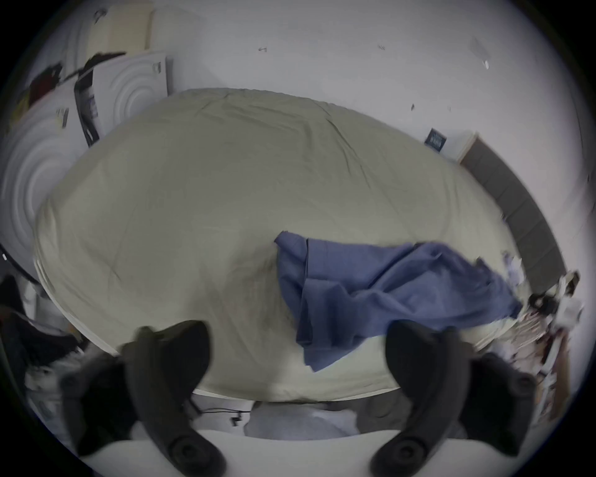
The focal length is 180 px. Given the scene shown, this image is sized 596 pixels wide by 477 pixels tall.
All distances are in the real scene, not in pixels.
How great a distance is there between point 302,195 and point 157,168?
265 millimetres

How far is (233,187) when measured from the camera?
0.251 metres

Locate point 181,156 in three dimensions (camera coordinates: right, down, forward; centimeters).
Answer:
(-21.5, -15.2, 25.7)

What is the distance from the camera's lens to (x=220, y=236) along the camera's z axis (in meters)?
0.204

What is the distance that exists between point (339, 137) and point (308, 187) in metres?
0.328

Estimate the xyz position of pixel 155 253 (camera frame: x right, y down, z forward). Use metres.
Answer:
(-0.172, 0.018, 0.169)

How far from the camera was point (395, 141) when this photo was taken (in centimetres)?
69.1

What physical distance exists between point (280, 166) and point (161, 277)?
26.6 centimetres

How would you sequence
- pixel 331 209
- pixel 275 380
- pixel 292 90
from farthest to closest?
pixel 292 90
pixel 331 209
pixel 275 380

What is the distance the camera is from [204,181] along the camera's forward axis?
24.2cm

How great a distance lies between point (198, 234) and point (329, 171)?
280 millimetres

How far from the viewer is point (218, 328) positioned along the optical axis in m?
0.156

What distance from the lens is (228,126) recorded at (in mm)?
354

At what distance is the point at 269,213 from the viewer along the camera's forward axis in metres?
0.244

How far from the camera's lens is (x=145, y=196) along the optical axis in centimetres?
19.8

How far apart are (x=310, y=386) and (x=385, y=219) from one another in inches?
12.07

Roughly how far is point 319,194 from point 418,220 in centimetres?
27.0

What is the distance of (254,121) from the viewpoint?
402 millimetres

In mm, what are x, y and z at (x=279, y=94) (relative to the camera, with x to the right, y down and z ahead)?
(-96, -765, 725)

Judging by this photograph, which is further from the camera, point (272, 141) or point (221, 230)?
point (272, 141)

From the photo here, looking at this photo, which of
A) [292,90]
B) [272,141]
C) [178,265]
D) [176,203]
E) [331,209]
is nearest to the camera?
[178,265]

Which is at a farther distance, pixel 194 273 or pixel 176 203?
pixel 176 203

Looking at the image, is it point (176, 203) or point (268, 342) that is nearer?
point (268, 342)
